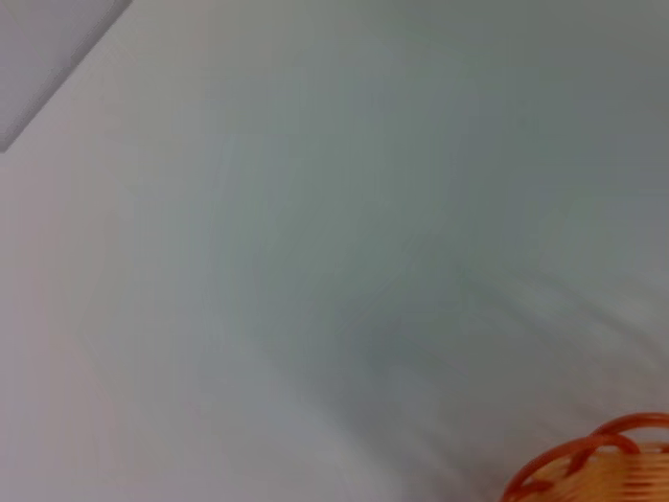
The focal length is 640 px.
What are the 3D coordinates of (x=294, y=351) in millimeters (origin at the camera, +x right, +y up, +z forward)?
(-12, -36, 231)

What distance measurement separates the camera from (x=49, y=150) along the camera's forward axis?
27.0 centimetres

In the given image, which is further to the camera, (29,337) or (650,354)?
(29,337)

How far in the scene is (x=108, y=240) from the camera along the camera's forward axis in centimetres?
25.6

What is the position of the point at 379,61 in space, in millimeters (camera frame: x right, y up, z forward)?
(21, 77, 254)

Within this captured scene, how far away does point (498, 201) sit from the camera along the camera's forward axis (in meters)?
0.23

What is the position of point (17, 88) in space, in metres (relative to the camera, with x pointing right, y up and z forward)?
(-0.135, 0.072, 0.281)

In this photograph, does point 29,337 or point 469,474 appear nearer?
point 469,474

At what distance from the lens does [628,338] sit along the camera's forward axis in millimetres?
214

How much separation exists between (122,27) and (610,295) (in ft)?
0.74

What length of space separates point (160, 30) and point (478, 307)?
17.7 cm

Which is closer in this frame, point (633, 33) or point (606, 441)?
point (606, 441)

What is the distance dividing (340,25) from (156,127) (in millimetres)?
86

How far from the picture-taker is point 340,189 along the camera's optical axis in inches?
9.59

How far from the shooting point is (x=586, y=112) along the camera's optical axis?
0.24m

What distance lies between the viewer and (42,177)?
26.7 cm

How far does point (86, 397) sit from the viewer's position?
0.24 m

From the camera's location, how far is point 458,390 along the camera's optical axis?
0.22 metres

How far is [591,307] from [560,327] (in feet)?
0.04

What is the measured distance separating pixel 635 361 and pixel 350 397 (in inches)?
3.75
